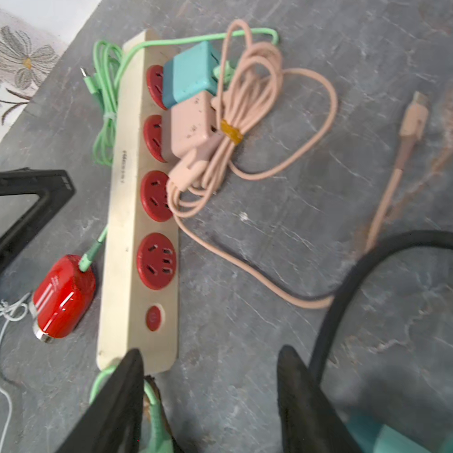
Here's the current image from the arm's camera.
1. If the red electric shaver at [64, 297] is to end up where the beige power strip at [134, 212] is now, must it go right or left in the camera view?
Right
2. Placing cropped thumbnails of the beige power strip at [134, 212] and the red electric shaver at [64, 297] side by side in their original left-to-right order, which would be at the right end, the beige power strip at [134, 212] or the red electric shaver at [64, 297]?
The beige power strip
3. In pixel coordinates with the origin at the top-left and y increasing downward, which has the larger y value: the beige power strip at [134, 212] or the red electric shaver at [64, 297]?
The red electric shaver
